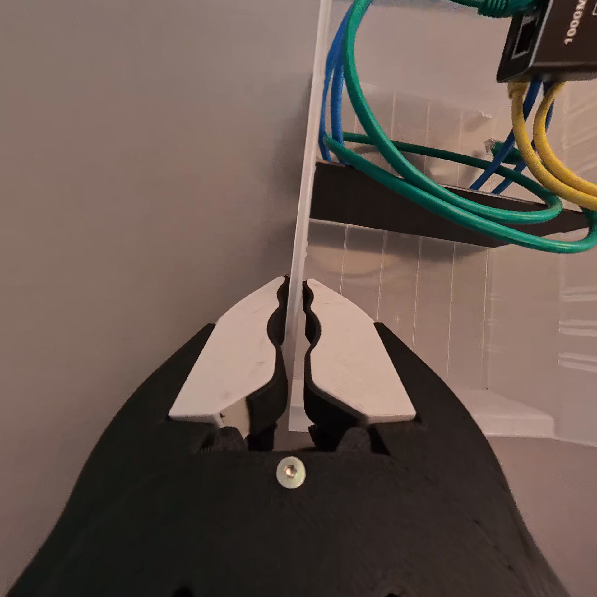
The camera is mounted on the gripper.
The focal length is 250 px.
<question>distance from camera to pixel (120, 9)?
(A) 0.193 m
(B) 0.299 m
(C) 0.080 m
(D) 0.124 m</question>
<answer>(A) 0.193 m</answer>
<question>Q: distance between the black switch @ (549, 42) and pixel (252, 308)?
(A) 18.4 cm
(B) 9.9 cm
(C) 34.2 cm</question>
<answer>(A) 18.4 cm</answer>
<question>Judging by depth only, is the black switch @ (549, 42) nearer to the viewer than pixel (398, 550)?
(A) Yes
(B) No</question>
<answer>(B) No</answer>
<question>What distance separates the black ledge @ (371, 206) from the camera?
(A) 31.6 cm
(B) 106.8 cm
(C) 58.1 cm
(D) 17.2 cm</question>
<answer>(D) 17.2 cm</answer>
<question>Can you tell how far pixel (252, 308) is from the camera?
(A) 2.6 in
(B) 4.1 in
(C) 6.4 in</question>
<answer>(B) 4.1 in</answer>
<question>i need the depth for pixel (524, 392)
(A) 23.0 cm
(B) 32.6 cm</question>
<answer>(A) 23.0 cm</answer>
